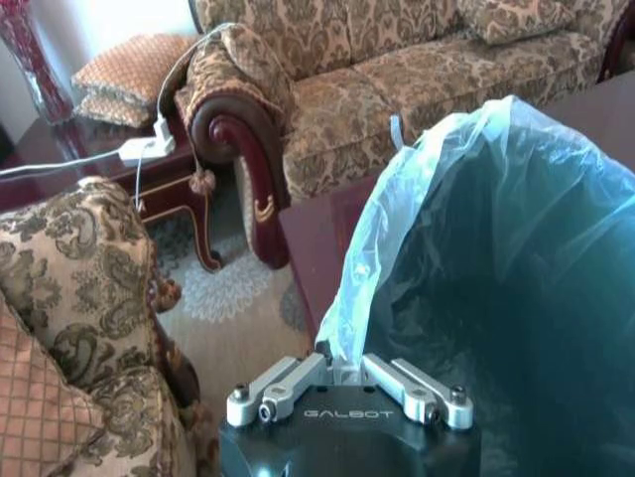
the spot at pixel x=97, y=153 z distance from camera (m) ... 1.33
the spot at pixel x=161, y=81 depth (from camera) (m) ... 1.37
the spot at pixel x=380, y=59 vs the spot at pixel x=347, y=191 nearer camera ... spot at pixel x=347, y=191
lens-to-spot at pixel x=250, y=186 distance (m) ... 1.32
